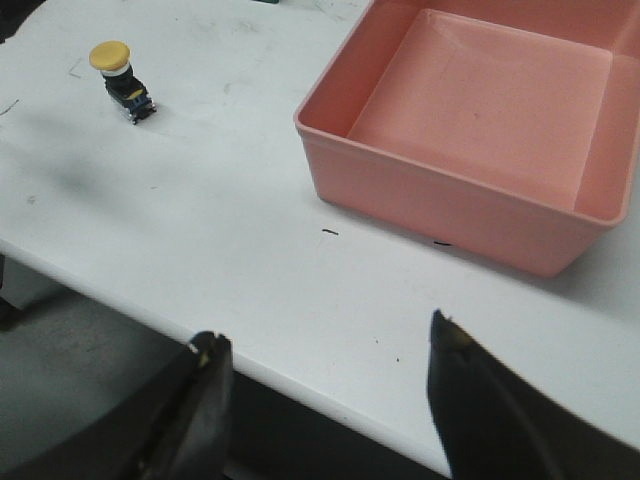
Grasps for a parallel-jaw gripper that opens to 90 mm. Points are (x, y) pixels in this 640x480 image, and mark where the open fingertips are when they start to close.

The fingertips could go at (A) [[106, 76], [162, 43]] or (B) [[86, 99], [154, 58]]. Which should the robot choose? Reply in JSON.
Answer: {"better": "B", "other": "finger_hits_object"}

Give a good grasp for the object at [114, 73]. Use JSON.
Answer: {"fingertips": [[91, 89], [149, 66]]}

